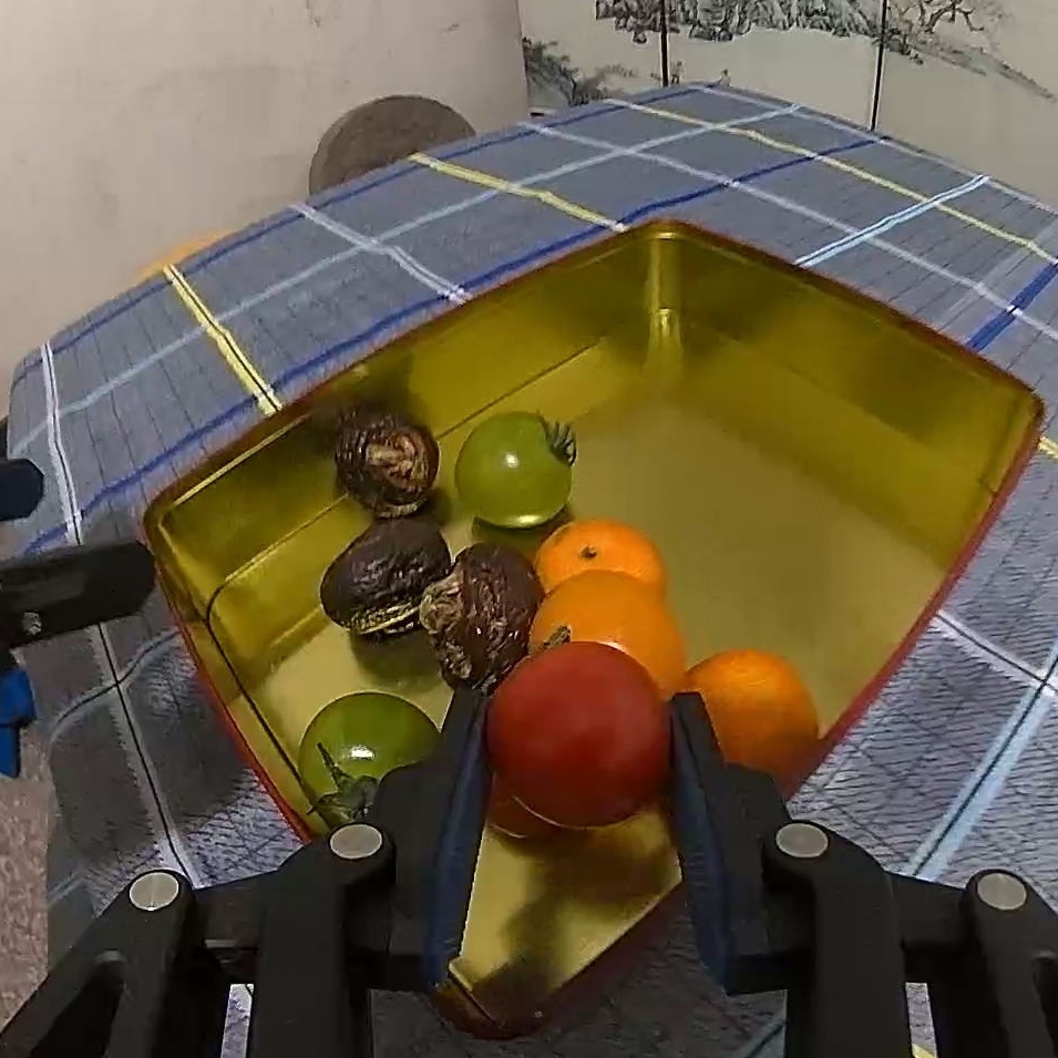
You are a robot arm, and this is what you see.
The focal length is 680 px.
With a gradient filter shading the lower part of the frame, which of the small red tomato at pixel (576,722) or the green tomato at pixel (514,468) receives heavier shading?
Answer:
The small red tomato
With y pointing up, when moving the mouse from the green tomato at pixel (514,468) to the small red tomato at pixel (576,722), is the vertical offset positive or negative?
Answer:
Negative
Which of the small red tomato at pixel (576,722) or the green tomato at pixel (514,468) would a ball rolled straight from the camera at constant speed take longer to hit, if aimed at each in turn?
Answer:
The green tomato
